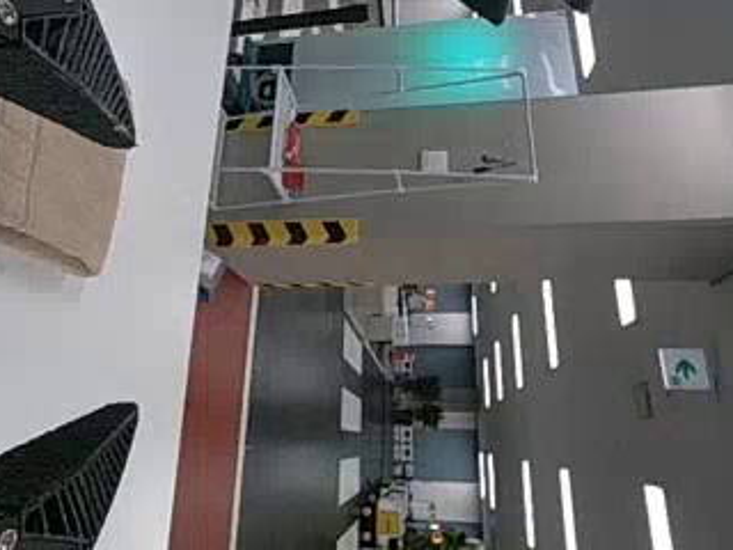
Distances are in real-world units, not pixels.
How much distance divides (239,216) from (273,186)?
8.99 inches

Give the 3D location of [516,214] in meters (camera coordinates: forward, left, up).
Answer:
(2.319, -0.681, 0.278)

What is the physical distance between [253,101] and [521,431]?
24.011 feet

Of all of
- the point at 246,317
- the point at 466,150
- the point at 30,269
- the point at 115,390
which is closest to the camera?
the point at 30,269

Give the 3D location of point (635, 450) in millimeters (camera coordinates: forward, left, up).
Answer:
(4078, -2131, -1394)

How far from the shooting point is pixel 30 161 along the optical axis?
0.336 metres

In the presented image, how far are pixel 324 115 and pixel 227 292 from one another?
113.6cm

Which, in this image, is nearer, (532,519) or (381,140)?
(381,140)

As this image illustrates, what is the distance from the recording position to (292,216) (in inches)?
96.28

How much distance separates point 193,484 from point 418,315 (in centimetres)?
917.6

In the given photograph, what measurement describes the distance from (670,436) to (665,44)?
2635mm

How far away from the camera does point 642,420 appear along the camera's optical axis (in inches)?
154.57

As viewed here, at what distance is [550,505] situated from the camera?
6.618 metres

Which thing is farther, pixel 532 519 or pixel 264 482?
pixel 532 519

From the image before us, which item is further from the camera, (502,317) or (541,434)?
(502,317)

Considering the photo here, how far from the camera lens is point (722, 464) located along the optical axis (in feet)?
9.589

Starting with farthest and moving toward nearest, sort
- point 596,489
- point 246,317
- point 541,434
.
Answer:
point 541,434 > point 596,489 > point 246,317

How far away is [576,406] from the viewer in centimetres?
555.6

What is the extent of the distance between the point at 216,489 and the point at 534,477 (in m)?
6.221

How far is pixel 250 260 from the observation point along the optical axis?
2.737 m

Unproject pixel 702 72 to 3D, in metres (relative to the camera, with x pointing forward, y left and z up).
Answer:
(2.990, -1.942, 1.179)

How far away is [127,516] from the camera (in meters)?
0.494

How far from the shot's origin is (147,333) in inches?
21.16
